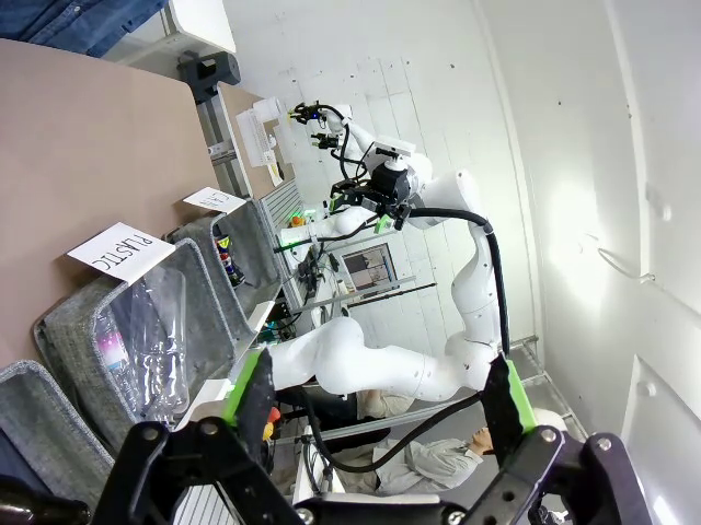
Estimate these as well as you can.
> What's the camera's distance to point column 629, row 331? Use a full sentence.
Point column 629, row 331 lies at roughly 2.1m from the camera.
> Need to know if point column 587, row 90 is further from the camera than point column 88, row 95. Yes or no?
Yes.
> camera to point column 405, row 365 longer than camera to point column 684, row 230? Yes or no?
No.
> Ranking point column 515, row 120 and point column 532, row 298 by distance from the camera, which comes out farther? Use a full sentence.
Of point column 515, row 120 and point column 532, row 298, the one with the larger depth is point column 532, row 298.
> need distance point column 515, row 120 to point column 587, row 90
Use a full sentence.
Measured point to point, point column 515, row 120 and point column 587, row 90 are 1.2m apart.
